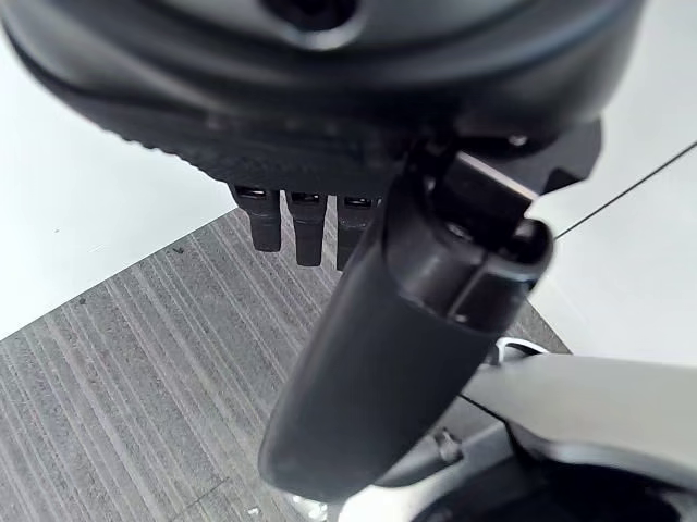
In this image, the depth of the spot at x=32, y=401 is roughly 59.6 cm.
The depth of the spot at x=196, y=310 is 66.3 cm.
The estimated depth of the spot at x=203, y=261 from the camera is 69.2 cm.
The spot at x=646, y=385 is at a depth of 6.7 cm.
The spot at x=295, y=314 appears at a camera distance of 67.2 cm.
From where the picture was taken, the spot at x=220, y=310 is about 66.6 cm away.
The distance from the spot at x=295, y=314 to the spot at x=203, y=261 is 22.6 cm.
